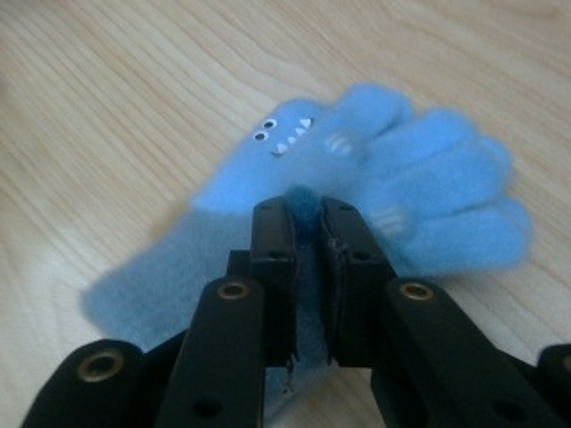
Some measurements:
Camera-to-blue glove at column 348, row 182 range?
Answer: 11.1 centimetres
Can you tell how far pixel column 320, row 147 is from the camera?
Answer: 11.9 centimetres
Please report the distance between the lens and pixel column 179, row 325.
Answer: 9.6 centimetres
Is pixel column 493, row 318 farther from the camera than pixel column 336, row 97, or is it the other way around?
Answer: pixel column 336, row 97
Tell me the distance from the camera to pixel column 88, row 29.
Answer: 17.9 centimetres
